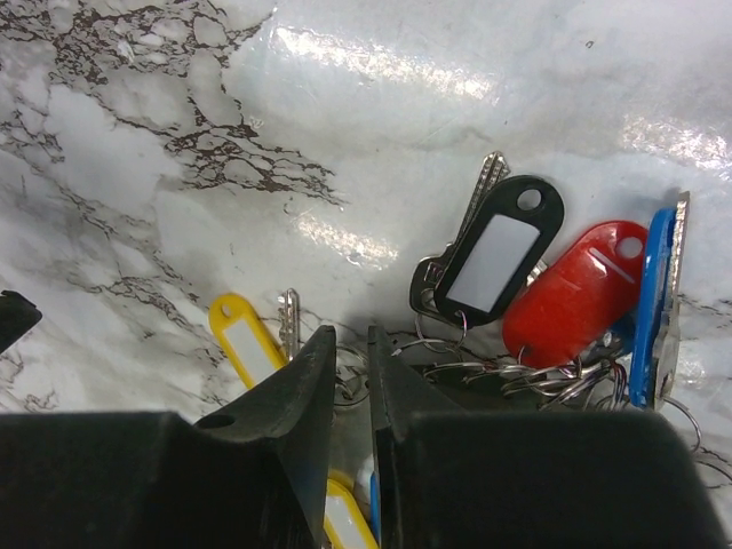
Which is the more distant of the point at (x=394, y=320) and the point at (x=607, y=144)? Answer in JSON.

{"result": "point at (x=394, y=320)"}

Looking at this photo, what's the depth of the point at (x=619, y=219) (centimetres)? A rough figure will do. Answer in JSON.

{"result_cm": 12}

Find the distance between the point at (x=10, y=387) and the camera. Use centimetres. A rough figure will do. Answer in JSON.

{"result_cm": 25}

